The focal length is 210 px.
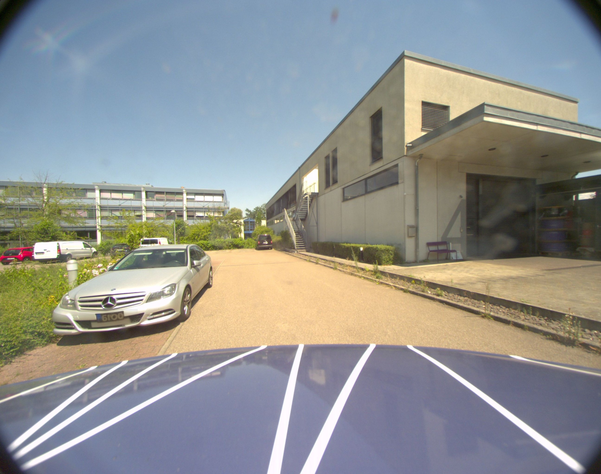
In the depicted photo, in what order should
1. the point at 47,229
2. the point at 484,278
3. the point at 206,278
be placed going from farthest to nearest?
the point at 47,229 → the point at 484,278 → the point at 206,278

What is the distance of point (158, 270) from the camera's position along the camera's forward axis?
545 centimetres

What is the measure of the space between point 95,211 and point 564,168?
55.8 meters

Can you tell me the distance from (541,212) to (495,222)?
10.0 feet

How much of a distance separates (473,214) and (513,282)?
5881 millimetres

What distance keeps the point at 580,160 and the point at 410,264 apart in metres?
9.27

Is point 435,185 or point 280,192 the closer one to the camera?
point 435,185

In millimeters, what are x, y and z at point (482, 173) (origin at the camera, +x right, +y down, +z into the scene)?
(8906, -3274, 10394)

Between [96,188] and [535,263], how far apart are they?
48.3 m

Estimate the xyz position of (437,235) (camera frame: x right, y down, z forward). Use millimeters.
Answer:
(6253, -200, 9698)

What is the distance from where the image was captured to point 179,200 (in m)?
36.0

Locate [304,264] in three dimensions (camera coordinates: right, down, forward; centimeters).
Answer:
(17, 151, 1278)

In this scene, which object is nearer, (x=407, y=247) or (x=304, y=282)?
(x=304, y=282)

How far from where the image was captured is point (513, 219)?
1168cm

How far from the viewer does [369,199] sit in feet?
38.1

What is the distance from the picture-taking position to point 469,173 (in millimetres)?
10155

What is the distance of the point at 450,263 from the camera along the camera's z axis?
9.47 m

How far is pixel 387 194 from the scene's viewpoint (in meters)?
10.2

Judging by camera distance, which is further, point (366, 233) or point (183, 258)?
point (366, 233)

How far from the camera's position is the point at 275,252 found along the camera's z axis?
848 inches

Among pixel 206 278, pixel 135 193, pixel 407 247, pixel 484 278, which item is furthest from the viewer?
pixel 135 193

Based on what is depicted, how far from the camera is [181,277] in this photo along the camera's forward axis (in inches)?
174

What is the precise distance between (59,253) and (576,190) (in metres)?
36.1
